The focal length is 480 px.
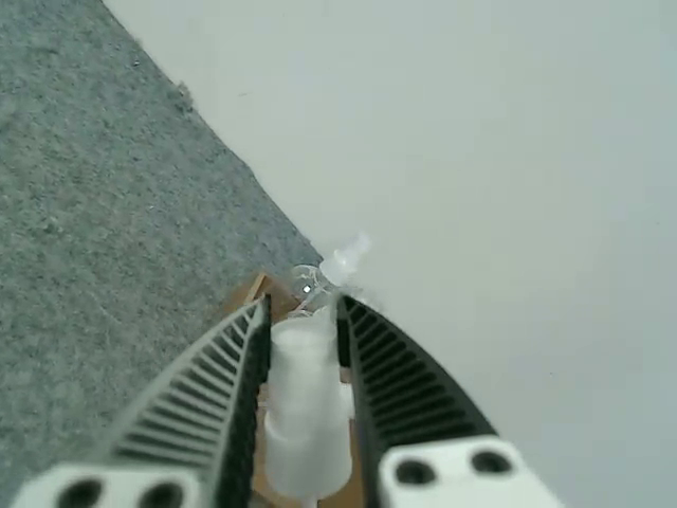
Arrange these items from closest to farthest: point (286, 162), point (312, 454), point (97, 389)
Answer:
1. point (312, 454)
2. point (97, 389)
3. point (286, 162)

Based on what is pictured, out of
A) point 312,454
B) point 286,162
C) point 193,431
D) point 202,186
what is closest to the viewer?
point 193,431

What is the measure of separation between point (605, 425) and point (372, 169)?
0.379 metres

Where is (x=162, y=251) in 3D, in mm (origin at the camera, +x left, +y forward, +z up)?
(124, 341, 5)

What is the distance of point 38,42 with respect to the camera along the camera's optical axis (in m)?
0.354

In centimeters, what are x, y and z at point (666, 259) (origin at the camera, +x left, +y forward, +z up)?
(-29.6, 42.9, -0.1)

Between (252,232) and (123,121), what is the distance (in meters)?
0.132

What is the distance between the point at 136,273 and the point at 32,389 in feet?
0.315

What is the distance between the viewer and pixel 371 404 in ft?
0.316

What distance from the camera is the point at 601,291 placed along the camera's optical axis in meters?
0.465

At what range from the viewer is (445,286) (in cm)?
53.0

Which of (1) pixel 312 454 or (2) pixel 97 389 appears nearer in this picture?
(1) pixel 312 454

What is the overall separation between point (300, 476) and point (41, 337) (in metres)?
0.194

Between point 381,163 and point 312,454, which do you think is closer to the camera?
point 312,454

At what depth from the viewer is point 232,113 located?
1.611ft

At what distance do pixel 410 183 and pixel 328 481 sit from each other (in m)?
0.391

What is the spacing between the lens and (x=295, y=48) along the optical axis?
1.586ft

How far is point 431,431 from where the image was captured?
86 mm

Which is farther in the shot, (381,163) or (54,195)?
(381,163)

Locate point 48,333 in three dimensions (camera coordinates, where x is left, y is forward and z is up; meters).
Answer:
(0.158, 0.262, -0.041)

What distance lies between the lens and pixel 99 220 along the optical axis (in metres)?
0.318

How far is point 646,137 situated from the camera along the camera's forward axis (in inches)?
15.69

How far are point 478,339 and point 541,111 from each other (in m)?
0.252
